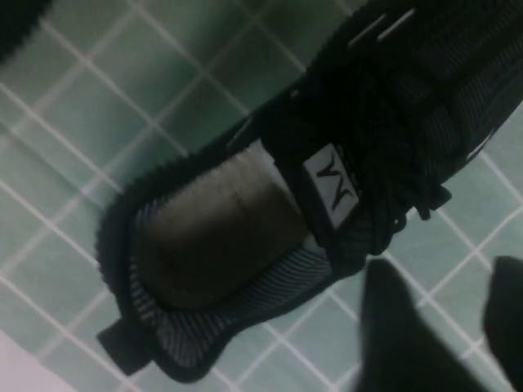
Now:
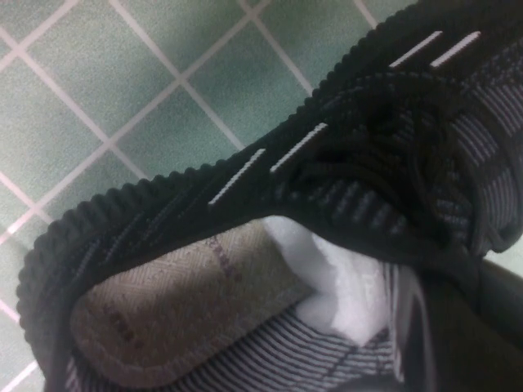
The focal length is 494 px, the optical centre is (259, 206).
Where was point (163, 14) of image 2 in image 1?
[188, 23]
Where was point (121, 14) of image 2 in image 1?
[156, 26]
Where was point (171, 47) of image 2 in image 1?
[195, 48]
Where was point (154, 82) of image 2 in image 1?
[184, 75]
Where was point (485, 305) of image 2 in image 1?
on the gripper
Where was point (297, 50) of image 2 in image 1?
[292, 42]
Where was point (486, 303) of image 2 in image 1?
on the gripper
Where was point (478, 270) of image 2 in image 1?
on the gripper
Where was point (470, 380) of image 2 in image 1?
on the gripper
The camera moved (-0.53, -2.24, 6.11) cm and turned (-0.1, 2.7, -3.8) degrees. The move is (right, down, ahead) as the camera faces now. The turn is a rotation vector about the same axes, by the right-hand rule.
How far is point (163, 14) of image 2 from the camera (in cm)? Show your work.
In image 1: (188, 23)
Lens distortion: small
With the camera's turn undone = (188, 23) rotated by (0.1, -2.7, 3.8) degrees = (176, 16)
Parallax in x = 176 - 163 = 13 px
Pixels from centre = 176 - 259 = -83 px
Depth = (focal length × move right - pixels from centre × move ahead) / parallax = (494 × (-0.53) - (-83) × 6.11) / 13 = (-261.82 - (-507.13)) / 13 = 245.31 / 13 = 18.9 cm
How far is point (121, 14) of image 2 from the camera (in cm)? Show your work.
In image 1: (156, 26)
Lens distortion: small
With the camera's turn undone = (156, 26) rotated by (0.1, -2.7, 3.8) degrees = (144, 16)
Parallax in x = 144 - 121 = 23 px
Pixels from centre = 144 - 259 = -115 px
Depth = (focal length × move right - pixels from centre × move ahead) / parallax = (494 × (-0.53) - (-115) × 6.11) / 23 = (-261.82 - (-702.65)) / 23 = 440.83 / 23 = 19.2 cm
